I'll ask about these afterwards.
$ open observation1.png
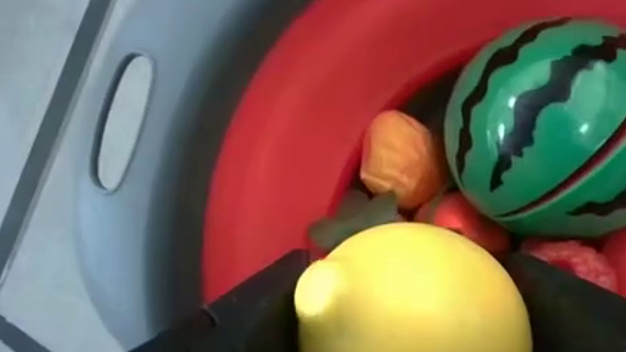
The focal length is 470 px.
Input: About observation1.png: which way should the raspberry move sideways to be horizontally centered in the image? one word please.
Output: left
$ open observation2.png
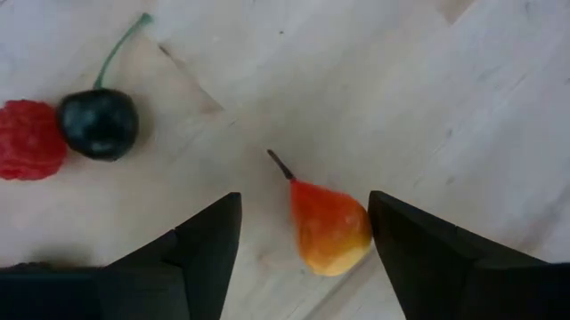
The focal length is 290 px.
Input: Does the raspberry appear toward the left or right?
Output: left
